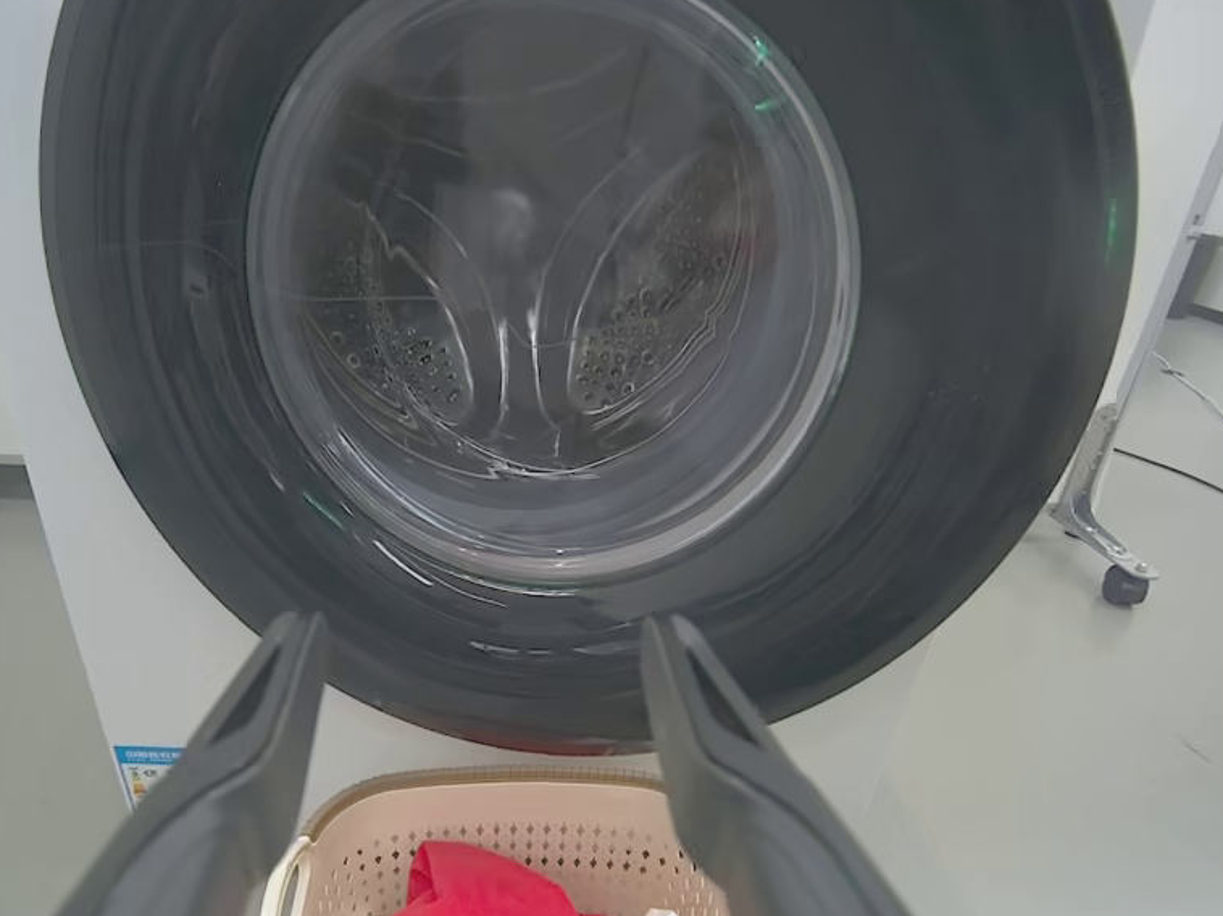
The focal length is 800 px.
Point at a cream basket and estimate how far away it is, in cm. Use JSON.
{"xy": [580, 821], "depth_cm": 53.2}
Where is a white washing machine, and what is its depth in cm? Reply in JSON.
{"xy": [557, 265], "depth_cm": 43.0}
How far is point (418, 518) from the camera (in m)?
0.46
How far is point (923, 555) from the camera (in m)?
0.37
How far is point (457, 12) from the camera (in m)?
0.36
